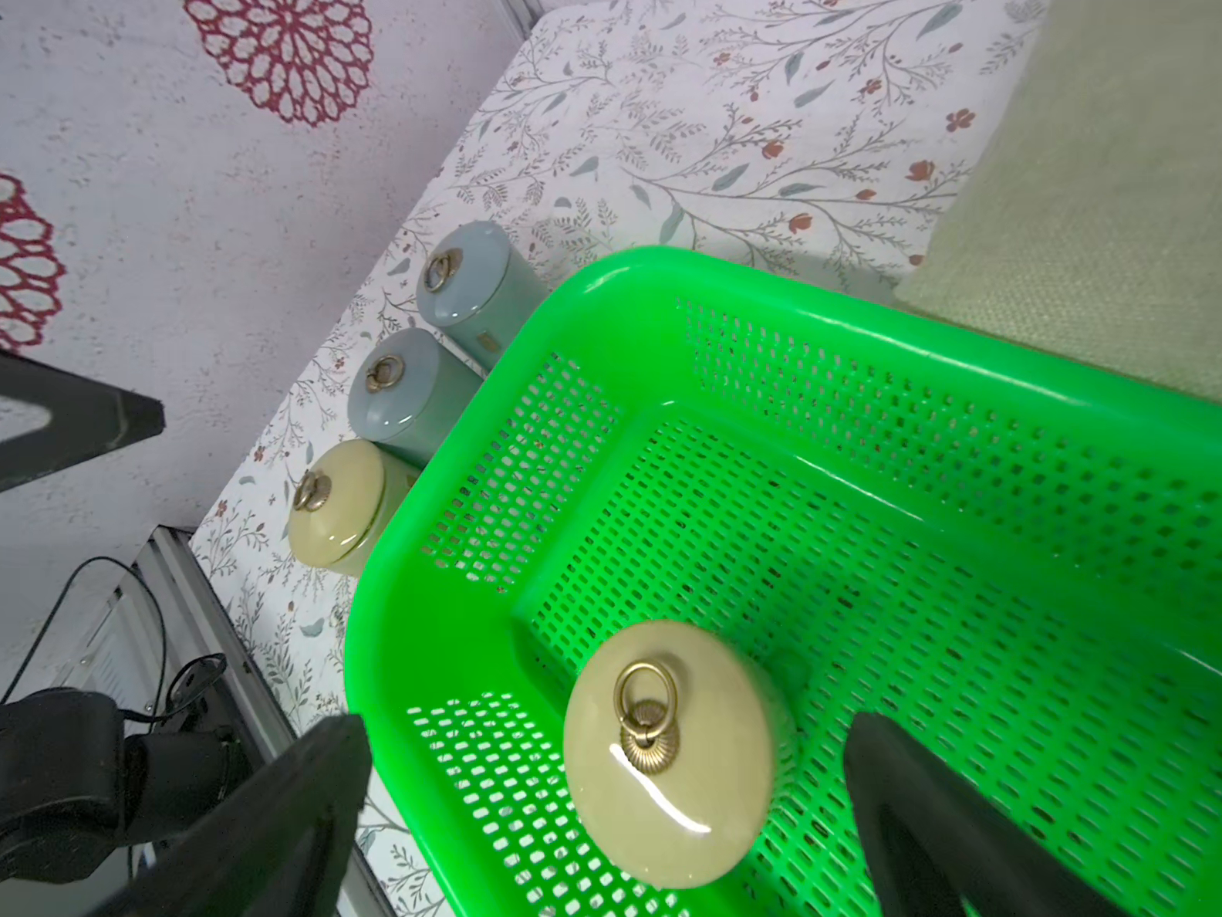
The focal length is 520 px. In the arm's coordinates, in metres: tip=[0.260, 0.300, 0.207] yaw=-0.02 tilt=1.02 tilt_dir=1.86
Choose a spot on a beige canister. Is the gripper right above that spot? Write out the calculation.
Beige canister: at (681, 738)
Spot straight below the gripper: (741, 750)
Offset right in the image ≈ -0.019 m
Offset up in the image ≈ 0.003 m
Image right, in the arm's axes = (cos(yaw), sin(yaw)) = (cos(-0.02), sin(-0.02)) = (1.000, -0.020)
Image up, in the arm's axes = (-sin(yaw), cos(yaw)) = (0.020, 1.000)
Move = offset right * image right + offset up * image up = -0.019 * (1.000, -0.020) + 0.003 * (0.020, 1.000) = (-0.019, 0.003) m
Goal = tip + move = (0.260, 0.300) + (-0.019, 0.003) = (0.241, 0.303) m
Distance to move = sqrt((-0.019)^2 + 0.003^2) = 0.019 m
Lined up (within 0.02 m)? 0.019 < 0.02, so yes
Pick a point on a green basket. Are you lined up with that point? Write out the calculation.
Green basket: at (1000, 545)
Spot straight below the gripper: (741, 750)
Offset right in the image ≈ 0.107 m
Offset up in the image ≈ 0.078 m
Image right, in the arm's axes = (cos(yaw), sin(yaw)) = (cos(-0.02), sin(-0.02)) = (1.000, -0.020)
Image up, in the arm's axes = (-sin(yaw), cos(yaw)) = (0.020, 1.000)
Move = offset right * image right + offset up * image up = 0.107 * (1.000, -0.020) + 0.078 * (0.020, 1.000) = (0.109, 0.076) m
Goal = tip + move = (0.260, 0.300) + (0.109, 0.076) = (0.369, 0.376) m
Distance to move = sqrt(0.109^2 + 0.076^2) = 0.133 m
Lined up (within 0.02 m)? 0.133 >= 0.02, so no
